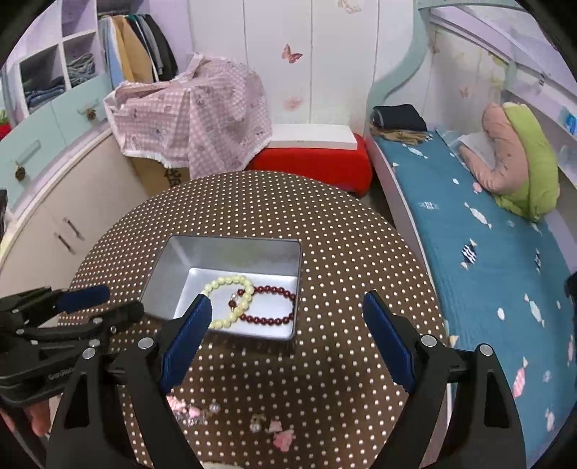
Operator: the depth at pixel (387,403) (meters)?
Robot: 0.156
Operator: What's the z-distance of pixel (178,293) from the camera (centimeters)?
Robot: 23.4
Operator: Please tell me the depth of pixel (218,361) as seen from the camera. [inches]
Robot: 7.7
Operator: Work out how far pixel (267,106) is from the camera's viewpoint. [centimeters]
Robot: 128.3
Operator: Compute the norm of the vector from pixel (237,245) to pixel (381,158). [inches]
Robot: 43.6
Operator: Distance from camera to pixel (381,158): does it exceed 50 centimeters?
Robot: Yes
